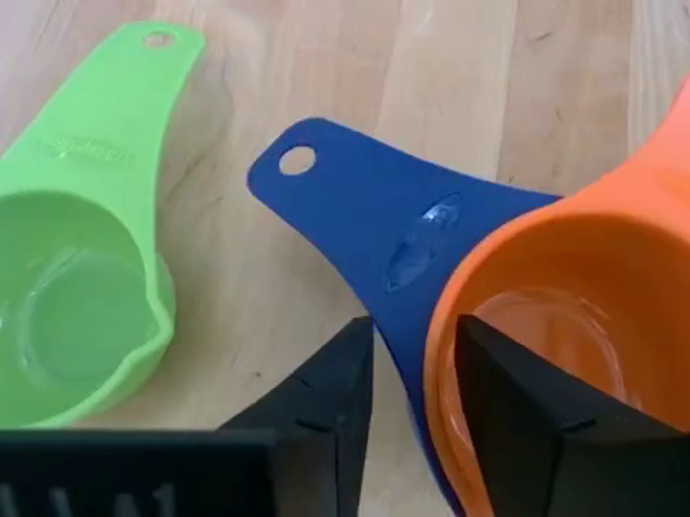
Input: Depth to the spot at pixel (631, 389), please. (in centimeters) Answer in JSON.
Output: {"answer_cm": 12.8}
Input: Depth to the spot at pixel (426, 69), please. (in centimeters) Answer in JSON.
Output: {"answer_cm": 17.7}
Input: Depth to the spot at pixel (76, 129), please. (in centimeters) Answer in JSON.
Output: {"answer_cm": 13.6}
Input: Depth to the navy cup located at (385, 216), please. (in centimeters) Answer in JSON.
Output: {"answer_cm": 11.1}
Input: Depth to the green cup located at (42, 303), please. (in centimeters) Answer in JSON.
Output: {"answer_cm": 14.7}
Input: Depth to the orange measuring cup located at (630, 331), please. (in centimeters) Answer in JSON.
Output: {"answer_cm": 12.5}
